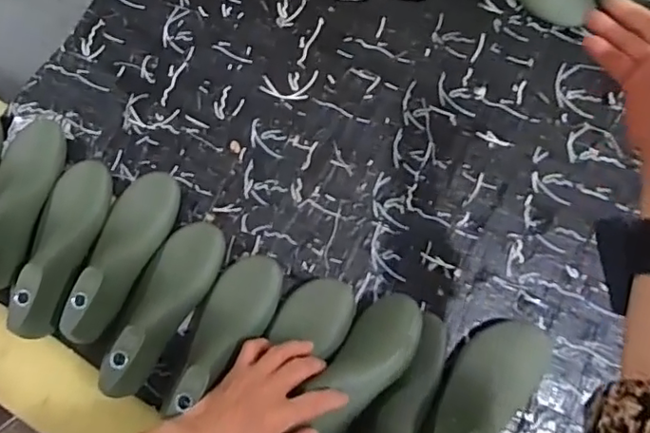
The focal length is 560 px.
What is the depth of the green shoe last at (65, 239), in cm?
59.3
